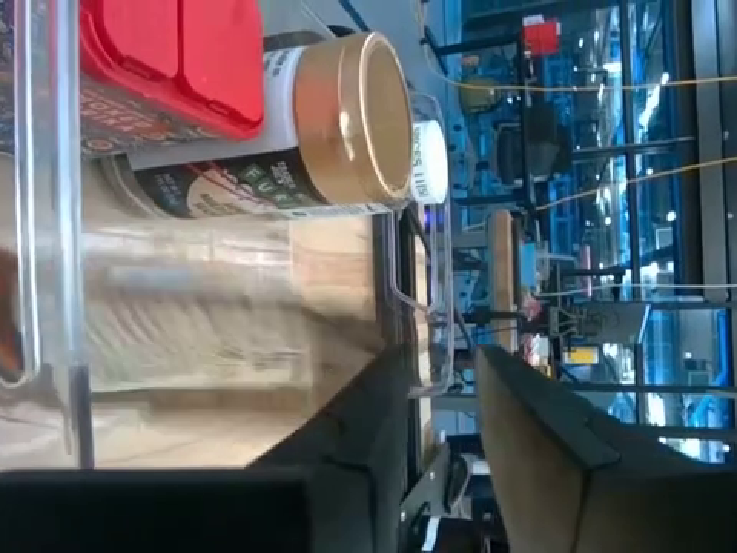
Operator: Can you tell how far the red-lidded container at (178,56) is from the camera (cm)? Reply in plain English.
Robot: Relative to the camera, the red-lidded container at (178,56) sits at a depth of 11.9 centimeters.
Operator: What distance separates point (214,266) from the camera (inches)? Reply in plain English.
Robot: From the viewpoint of this photo, point (214,266) is 10.0 inches away.
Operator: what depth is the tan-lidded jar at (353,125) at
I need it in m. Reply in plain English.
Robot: The depth of the tan-lidded jar at (353,125) is 0.159 meters.
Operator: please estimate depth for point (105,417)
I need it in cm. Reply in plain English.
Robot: The depth of point (105,417) is 19.2 centimeters.
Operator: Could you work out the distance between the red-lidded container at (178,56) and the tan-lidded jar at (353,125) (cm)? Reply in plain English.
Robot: Going straight from the red-lidded container at (178,56) to the tan-lidded jar at (353,125) covers 5.7 centimeters.
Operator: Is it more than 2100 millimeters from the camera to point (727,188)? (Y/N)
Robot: Y
